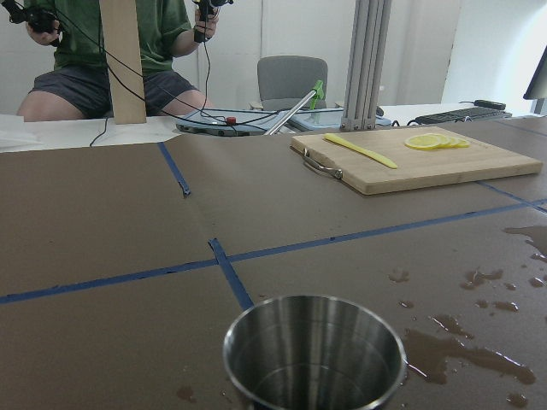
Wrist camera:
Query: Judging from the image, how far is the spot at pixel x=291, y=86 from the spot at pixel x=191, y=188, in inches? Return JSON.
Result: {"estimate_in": 80.0}
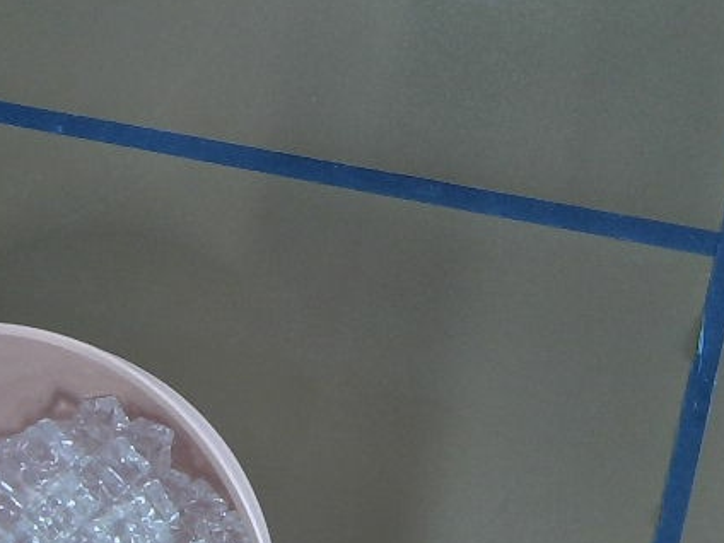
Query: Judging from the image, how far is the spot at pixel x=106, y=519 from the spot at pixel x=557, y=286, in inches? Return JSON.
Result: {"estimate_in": 7.9}
